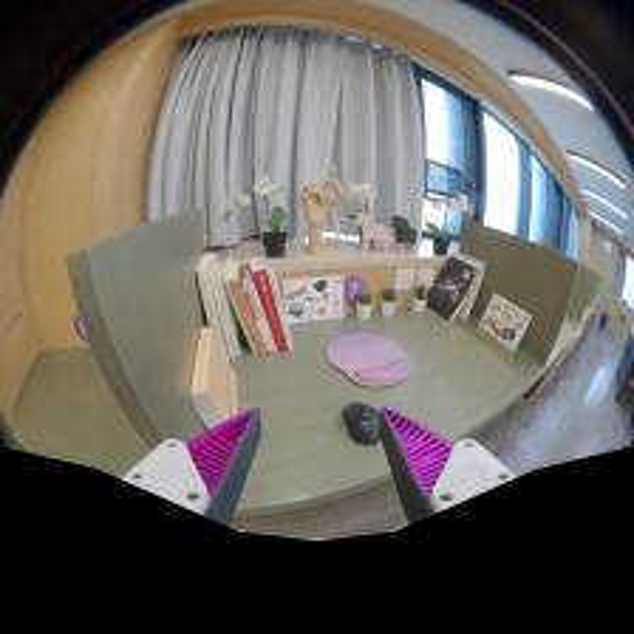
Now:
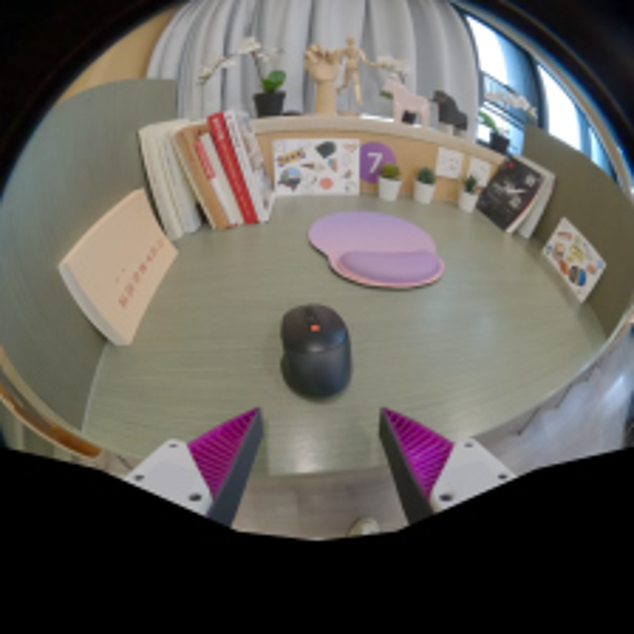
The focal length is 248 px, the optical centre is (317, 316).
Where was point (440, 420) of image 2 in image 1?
hidden
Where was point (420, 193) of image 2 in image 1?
[385, 309]
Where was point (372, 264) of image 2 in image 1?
[374, 374]
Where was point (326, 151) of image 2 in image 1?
[321, 287]
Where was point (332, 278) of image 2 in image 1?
[353, 387]
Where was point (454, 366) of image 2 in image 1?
[428, 417]
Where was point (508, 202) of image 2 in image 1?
[449, 297]
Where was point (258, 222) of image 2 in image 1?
[288, 349]
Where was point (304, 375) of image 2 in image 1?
[366, 435]
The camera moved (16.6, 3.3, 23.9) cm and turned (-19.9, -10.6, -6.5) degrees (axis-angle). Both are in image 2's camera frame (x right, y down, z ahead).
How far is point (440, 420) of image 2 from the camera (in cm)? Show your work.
Same point in image 1: hidden, so can't triangulate
Depth: about 20.2 cm
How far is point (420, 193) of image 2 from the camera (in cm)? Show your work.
Same point in image 1: (385, 309)
Lens distortion: too large to triangulate
Depth: about 55.3 cm
